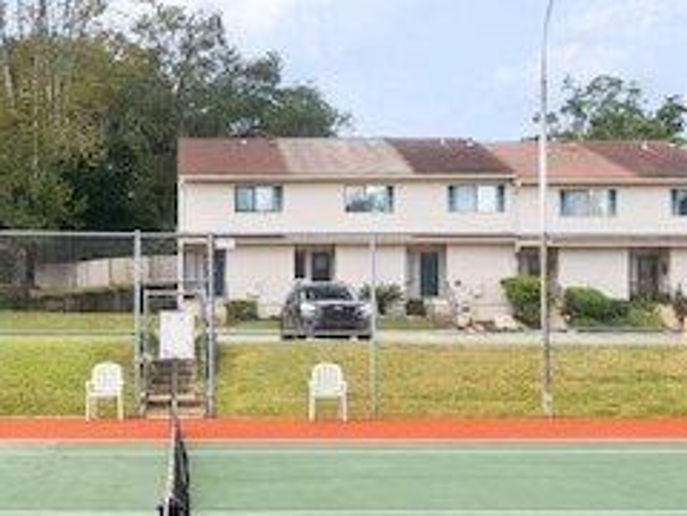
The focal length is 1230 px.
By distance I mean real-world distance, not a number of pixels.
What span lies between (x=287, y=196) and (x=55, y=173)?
28.4 ft

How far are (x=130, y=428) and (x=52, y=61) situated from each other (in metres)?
29.5

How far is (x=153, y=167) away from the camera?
63.0m

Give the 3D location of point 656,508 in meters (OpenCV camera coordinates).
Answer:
(2.78, 2.26, 11.40)

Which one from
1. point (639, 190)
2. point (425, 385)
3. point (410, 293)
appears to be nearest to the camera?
point (425, 385)

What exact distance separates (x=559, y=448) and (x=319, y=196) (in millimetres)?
30760

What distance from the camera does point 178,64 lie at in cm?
6758

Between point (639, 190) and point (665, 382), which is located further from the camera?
point (639, 190)

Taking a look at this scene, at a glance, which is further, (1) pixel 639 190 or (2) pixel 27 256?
(1) pixel 639 190

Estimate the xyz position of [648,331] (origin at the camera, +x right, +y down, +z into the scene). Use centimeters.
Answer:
(554, 137, 2358)

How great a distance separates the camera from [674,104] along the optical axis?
7913 cm

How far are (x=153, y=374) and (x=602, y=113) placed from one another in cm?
6015

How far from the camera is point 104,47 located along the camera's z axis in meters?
45.6

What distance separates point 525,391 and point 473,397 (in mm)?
1024

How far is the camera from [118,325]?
81.0ft

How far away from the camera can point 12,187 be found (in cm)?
4257

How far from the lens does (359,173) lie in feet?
153

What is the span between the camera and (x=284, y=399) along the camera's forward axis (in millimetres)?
20897

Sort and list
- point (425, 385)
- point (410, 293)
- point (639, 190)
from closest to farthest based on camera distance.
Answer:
1. point (425, 385)
2. point (410, 293)
3. point (639, 190)

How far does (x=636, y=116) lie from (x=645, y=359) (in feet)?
181

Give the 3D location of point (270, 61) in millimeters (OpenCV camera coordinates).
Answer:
(-4227, -11082, 70673)

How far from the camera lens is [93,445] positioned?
52.2 feet
